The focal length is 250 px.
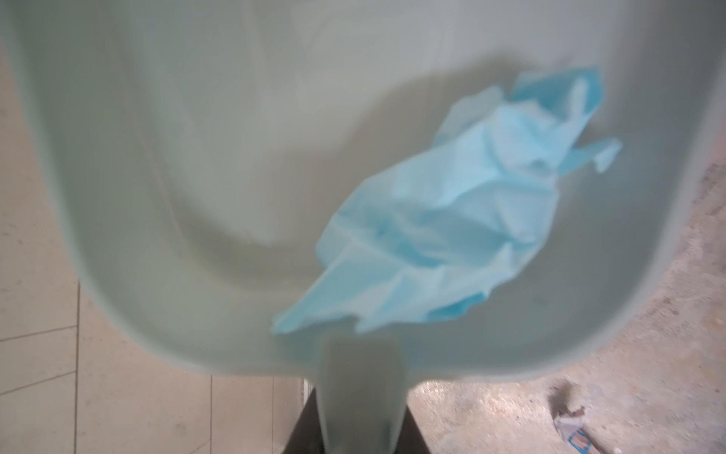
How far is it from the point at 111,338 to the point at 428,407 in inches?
15.79

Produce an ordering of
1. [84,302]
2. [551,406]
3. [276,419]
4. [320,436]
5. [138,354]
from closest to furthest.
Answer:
[320,436], [84,302], [138,354], [551,406], [276,419]

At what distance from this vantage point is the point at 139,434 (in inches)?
10.28

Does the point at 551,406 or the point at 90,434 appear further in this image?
the point at 551,406

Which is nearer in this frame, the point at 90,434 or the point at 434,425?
the point at 90,434

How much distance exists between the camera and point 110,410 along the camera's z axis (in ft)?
0.782

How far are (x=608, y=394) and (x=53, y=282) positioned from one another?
0.583 metres

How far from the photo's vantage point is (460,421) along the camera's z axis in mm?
366

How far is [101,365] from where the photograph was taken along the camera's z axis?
0.233 meters

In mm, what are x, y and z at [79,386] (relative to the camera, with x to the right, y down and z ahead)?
(-237, 119, 220)

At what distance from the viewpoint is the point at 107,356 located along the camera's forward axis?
23.7 cm

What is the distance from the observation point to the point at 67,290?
21.2cm

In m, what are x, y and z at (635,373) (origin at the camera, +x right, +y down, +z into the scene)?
(0.337, 0.147, 0.300)

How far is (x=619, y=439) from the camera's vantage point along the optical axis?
303mm

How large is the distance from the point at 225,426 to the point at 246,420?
4.1cm

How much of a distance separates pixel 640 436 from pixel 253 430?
518mm

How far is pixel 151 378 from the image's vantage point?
270 mm

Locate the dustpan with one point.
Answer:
[177,177]
